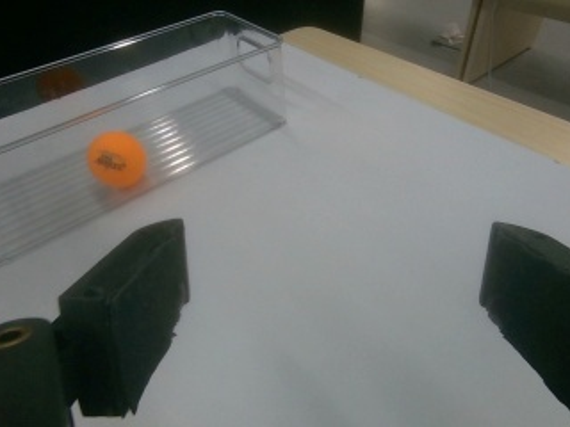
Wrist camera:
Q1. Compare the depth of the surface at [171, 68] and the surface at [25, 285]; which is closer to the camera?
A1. surface at [25, 285]

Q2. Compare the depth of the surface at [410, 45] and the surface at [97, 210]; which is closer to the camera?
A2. surface at [97, 210]

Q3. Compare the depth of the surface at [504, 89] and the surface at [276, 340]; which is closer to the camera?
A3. surface at [276, 340]

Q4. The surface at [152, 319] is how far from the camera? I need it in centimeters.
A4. 7.7

